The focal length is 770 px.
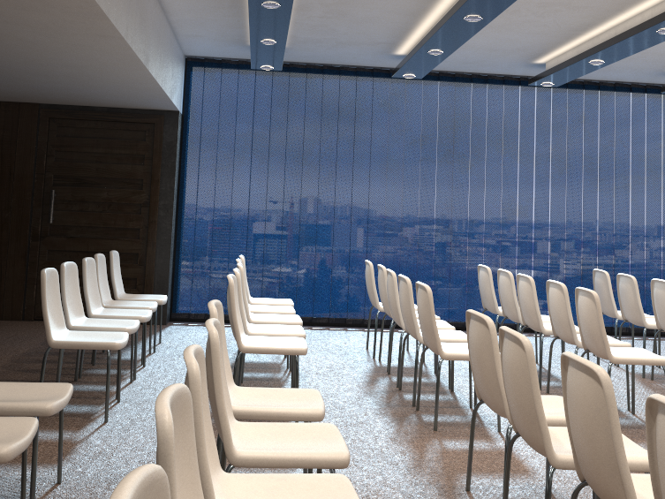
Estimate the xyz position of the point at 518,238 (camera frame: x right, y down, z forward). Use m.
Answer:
(2.27, -0.14, 9.53)

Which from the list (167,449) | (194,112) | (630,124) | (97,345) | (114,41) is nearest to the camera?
(167,449)

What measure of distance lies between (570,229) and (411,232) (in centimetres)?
198

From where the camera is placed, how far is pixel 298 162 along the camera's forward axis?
30.4ft

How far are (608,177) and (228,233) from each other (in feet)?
15.6

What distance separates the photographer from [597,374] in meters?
2.41

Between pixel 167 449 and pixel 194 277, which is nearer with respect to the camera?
pixel 167 449

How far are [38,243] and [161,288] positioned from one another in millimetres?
1468

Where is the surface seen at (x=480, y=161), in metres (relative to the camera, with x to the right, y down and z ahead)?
(1.83, -1.09, 9.48)

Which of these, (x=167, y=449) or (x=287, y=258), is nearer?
(x=167, y=449)

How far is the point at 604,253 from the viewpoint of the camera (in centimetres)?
967

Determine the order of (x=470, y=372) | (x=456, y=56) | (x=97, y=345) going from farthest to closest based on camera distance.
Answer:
(x=456, y=56), (x=470, y=372), (x=97, y=345)

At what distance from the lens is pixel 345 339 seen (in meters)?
8.54

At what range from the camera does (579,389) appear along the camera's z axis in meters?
2.53

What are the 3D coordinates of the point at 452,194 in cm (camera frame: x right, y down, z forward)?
(146, -67, 943)

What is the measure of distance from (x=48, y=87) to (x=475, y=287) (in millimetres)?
5385

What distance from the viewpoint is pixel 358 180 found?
30.6 ft

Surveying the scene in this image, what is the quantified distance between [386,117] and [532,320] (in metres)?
3.69

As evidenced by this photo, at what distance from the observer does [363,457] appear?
4.46 meters

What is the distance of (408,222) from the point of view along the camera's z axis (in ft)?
30.9

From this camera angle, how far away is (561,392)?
20.9 feet

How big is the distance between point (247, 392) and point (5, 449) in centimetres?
126

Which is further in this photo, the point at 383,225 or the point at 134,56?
the point at 383,225
